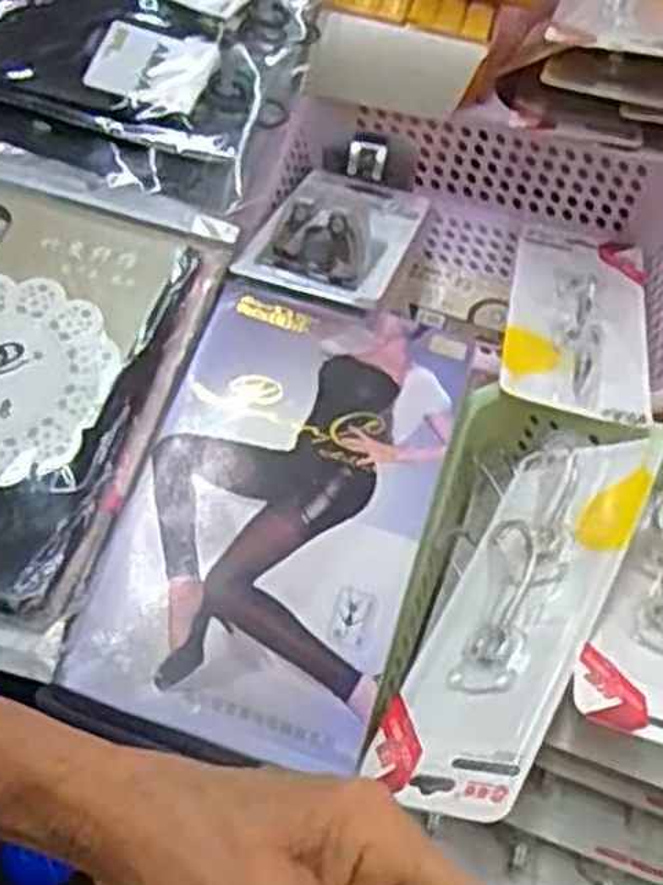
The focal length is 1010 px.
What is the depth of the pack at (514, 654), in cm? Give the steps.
Endpoints: (598, 445), (425, 812)
Real span: about 20.4 cm
Span in pixels = sqrt((598 - 425)^2 + (812 - 445)^2) = 406 px
Distance from the camera = focal length * real span / span in pixels = 1010 * 20.4 / 406 = 50.7 cm
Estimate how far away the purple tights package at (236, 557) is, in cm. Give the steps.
Endpoints: (323, 306), (196, 756)
Real span: about 24.3 cm
Span in pixels = sqrt((323 - 196)^2 + (756 - 306)^2) = 468 px
Distance from the camera = focal length * real span / span in pixels = 1010 * 24.3 / 468 = 52.4 cm
